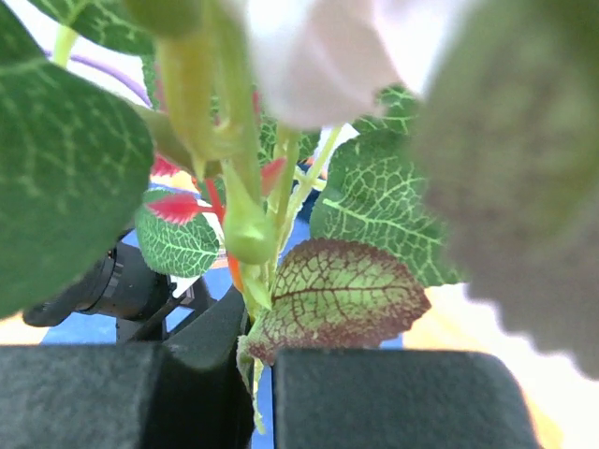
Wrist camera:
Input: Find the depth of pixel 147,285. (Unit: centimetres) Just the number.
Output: 30.6
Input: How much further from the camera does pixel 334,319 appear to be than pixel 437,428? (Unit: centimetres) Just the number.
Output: 6.2
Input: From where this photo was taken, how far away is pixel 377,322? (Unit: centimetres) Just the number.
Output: 9.1
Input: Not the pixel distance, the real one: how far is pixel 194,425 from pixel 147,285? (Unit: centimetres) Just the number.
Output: 27.9
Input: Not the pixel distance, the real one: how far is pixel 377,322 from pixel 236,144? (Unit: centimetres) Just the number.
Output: 5.0
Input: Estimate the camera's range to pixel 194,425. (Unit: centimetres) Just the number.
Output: 4.8
